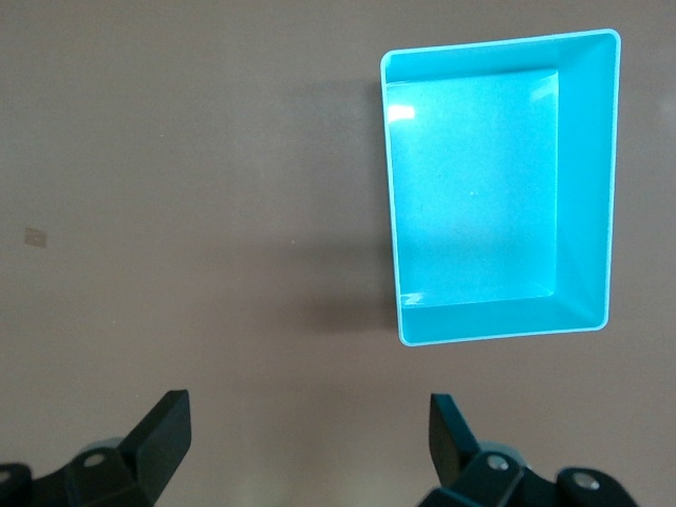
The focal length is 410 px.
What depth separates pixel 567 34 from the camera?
0.392m

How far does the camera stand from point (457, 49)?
410 millimetres

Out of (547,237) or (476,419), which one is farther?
(476,419)

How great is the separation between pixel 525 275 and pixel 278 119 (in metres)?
0.386

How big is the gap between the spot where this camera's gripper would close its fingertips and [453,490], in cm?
8.1

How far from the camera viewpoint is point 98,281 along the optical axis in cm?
55.9

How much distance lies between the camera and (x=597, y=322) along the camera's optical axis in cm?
45.3

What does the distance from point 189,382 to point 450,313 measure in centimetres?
38.2

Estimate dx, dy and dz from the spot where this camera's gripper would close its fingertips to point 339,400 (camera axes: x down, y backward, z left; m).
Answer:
(0.152, -0.428, -0.009)

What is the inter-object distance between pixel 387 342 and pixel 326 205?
8.23 inches

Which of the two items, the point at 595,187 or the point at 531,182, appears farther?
the point at 531,182

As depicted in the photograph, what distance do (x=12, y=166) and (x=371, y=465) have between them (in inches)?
25.53

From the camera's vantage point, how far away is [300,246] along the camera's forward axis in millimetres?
549

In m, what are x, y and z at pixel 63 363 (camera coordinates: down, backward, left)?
(0.157, -0.584, 0.399)

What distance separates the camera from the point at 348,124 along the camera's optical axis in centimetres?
51.8

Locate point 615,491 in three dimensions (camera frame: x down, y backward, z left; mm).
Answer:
(54, -93, -63)

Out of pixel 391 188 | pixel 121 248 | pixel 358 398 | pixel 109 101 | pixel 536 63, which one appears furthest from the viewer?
pixel 358 398

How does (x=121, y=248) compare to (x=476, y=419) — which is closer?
(x=121, y=248)

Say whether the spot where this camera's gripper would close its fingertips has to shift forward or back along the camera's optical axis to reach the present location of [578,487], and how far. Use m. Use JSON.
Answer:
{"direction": "back", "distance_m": 0.070}

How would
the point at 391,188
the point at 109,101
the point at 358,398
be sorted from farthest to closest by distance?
the point at 358,398 > the point at 109,101 > the point at 391,188

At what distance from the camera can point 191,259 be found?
1.814 ft

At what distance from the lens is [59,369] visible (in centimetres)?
58.5

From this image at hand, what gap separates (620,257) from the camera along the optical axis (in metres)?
0.548

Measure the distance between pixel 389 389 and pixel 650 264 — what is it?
0.396 meters

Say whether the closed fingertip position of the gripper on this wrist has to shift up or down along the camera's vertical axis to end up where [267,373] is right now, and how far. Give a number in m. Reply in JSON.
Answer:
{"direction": "down", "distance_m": 0.110}

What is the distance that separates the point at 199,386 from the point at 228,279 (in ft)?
0.551

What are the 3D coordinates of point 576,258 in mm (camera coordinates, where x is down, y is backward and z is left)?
(4, -501, -291)
